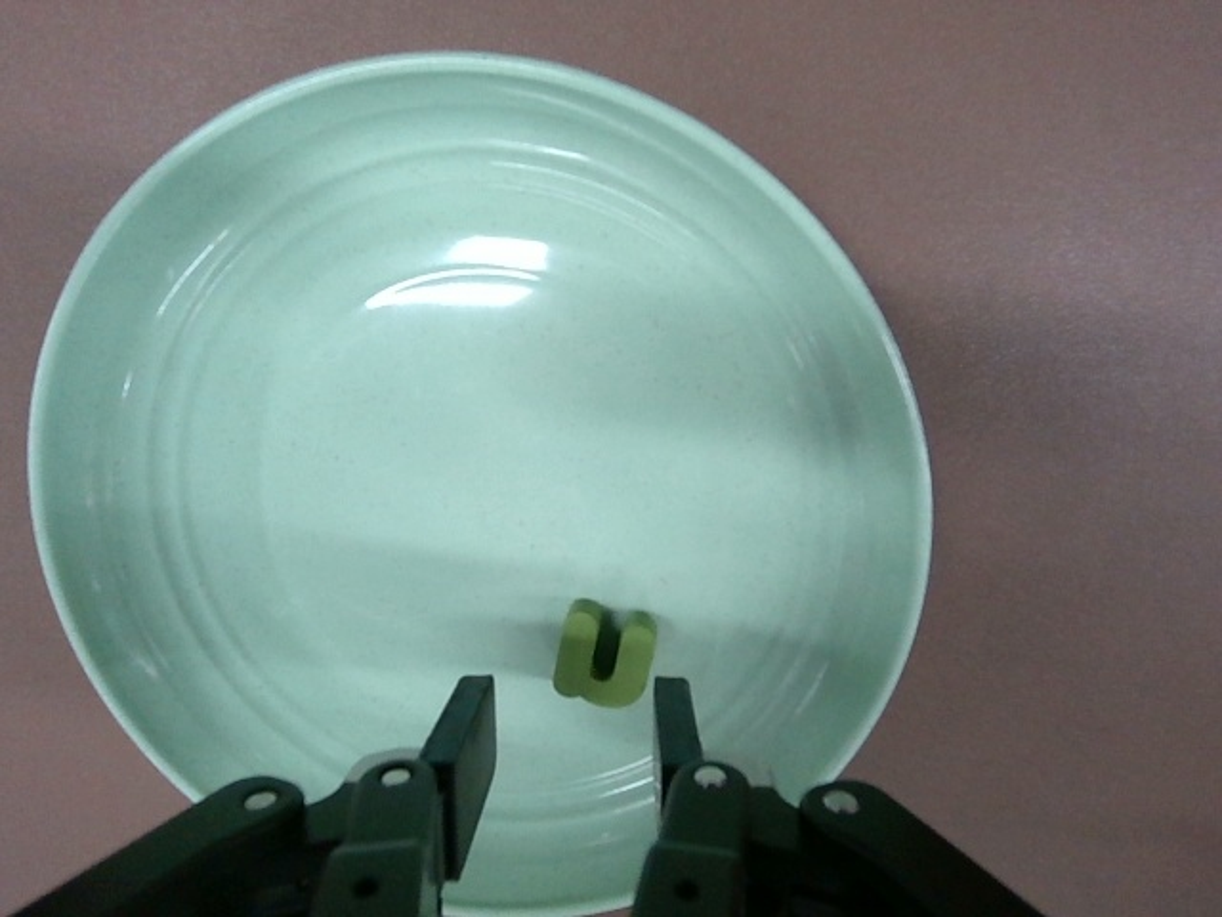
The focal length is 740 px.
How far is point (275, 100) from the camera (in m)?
0.140
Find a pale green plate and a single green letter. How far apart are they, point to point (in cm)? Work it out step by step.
Pale green plate: pixel (230, 287), depth ≈ 16.8 cm
Single green letter: pixel (604, 652), depth ≈ 18.8 cm
Difference across the image ≈ 12.2 cm
Depth difference = 18.8 − 16.8 = 2.0 cm
Straight-line distance = √(difference across the image² + depth difference²) = √(12.2² + 2.0²) = 12.4 cm
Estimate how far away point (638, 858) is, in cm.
18.8
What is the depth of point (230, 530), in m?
0.186
